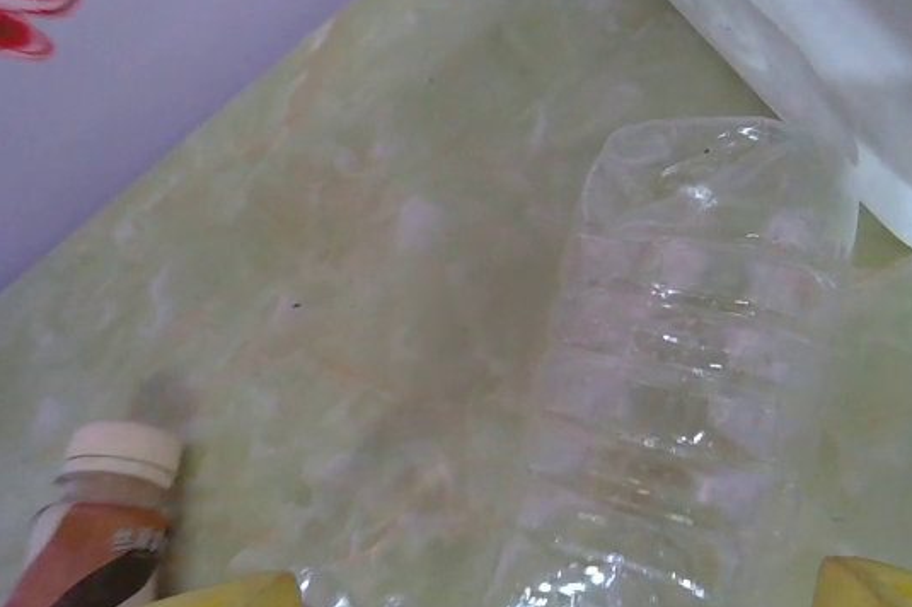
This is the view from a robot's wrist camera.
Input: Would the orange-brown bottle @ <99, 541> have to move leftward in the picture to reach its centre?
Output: No
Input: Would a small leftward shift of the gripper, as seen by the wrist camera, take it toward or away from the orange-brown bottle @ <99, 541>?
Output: Toward
